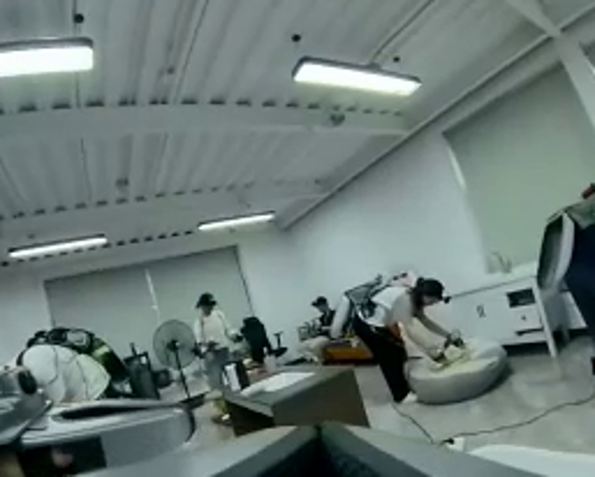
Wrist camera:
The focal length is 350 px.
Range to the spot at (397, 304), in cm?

266

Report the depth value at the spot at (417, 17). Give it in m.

2.06

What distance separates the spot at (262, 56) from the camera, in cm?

242

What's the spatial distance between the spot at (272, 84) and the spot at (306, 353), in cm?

370

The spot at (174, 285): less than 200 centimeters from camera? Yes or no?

No

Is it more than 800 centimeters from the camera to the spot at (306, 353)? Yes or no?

No

